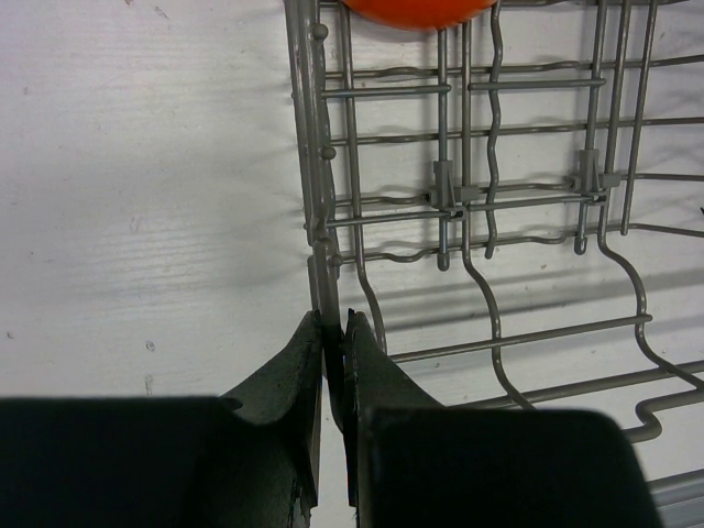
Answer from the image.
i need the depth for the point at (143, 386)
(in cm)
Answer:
21.9 cm
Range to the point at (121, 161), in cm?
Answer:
18.7 cm
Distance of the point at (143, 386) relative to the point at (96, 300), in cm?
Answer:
5.1 cm
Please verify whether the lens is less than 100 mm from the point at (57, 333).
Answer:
No
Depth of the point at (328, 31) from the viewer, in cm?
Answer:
18.5 cm
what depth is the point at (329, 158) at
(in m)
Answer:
0.196 m
